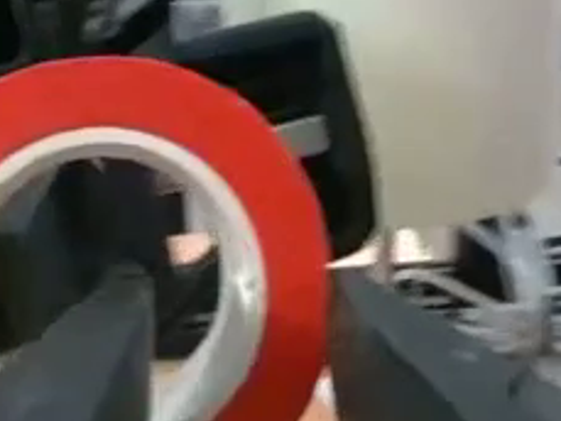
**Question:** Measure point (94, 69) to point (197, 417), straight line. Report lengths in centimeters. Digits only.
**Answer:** 5.0

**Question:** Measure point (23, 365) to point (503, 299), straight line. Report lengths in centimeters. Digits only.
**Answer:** 46.0

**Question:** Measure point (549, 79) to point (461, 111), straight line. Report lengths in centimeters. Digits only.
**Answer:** 4.6

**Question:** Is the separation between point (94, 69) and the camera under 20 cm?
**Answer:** Yes.

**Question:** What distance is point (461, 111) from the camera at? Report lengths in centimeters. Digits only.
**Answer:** 32.8

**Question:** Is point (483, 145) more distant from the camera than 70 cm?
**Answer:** No.

